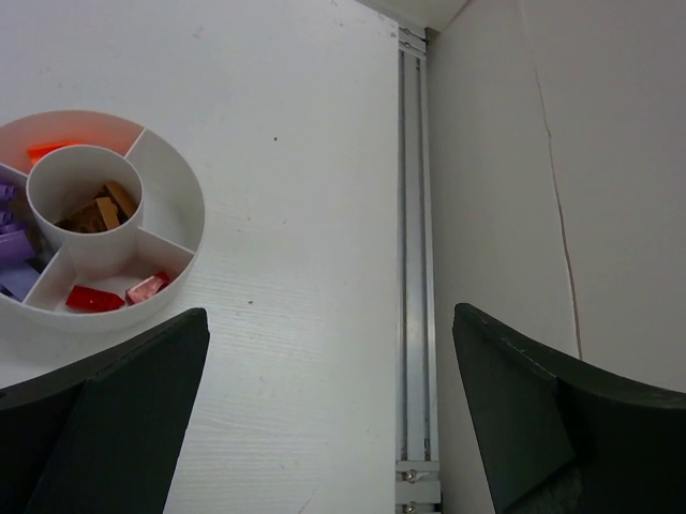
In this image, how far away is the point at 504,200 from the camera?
19.20 inches

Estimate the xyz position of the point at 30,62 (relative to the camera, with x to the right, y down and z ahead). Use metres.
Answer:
(-0.284, -0.179, 0.379)

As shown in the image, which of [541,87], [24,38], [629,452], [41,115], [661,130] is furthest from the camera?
[541,87]

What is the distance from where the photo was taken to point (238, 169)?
44.0 centimetres

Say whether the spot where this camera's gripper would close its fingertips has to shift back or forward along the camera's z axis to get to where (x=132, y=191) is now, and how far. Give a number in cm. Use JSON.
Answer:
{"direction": "forward", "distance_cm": 13.9}

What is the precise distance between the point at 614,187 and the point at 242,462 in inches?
16.01

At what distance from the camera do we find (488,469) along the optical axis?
0.113 metres

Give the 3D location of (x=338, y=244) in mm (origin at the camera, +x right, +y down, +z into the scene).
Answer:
(-8, -17, 467)

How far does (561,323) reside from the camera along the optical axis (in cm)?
39.4

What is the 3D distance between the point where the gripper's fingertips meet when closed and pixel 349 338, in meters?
0.294

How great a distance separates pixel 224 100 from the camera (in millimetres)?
459

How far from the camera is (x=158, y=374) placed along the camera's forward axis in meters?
0.108

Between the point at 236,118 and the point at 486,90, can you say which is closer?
the point at 236,118

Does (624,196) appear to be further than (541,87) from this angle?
No

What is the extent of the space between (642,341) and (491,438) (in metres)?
0.297

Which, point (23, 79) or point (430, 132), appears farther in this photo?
point (430, 132)

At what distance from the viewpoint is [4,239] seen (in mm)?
251

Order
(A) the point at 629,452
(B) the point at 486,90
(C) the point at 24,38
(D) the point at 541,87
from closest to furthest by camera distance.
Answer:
(A) the point at 629,452 → (C) the point at 24,38 → (D) the point at 541,87 → (B) the point at 486,90

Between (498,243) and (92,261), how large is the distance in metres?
0.398

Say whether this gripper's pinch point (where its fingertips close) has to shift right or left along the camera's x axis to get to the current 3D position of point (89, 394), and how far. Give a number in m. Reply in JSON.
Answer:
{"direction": "left", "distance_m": 0.044}

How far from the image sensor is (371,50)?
1.949 feet

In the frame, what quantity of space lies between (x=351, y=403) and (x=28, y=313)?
277 millimetres

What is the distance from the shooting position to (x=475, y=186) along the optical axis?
53.2 centimetres

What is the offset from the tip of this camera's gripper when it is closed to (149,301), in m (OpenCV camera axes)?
(-0.124, 0.008, 0.130)

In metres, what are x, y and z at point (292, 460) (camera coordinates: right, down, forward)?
(-0.047, 0.178, 0.373)

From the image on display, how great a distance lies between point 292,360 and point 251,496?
0.387 feet

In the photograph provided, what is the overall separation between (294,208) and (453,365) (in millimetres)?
253
